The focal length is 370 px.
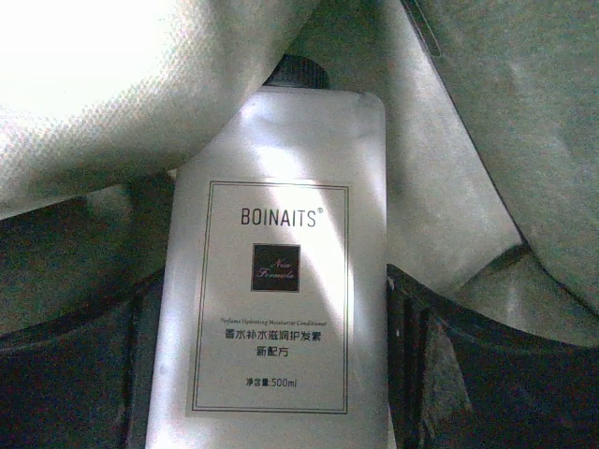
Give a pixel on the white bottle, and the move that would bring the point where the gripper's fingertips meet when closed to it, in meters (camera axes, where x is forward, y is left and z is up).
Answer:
[277,243], offset (-0.032, -0.001, 0.012)

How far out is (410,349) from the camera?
0.100 meters

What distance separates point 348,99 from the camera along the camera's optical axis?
0.423 ft

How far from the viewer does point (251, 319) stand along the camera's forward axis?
0.112m

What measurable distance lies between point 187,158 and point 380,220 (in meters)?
0.066

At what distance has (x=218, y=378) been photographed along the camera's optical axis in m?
0.107

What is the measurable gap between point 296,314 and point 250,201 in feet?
0.128

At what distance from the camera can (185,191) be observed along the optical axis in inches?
4.73

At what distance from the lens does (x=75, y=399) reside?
0.069 m

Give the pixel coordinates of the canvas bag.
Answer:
(449, 140)

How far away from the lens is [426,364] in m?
0.089

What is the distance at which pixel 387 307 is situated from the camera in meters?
0.120

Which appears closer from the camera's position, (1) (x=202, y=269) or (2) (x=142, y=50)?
(2) (x=142, y=50)

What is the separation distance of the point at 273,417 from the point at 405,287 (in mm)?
54

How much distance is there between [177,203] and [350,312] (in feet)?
0.214

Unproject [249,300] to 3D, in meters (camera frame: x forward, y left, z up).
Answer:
(0.113, 0.016, -0.022)

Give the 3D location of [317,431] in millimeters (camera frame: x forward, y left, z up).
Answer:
(106, -5, -59)

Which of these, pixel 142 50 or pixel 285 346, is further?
pixel 285 346

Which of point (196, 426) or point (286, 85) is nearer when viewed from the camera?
point (196, 426)
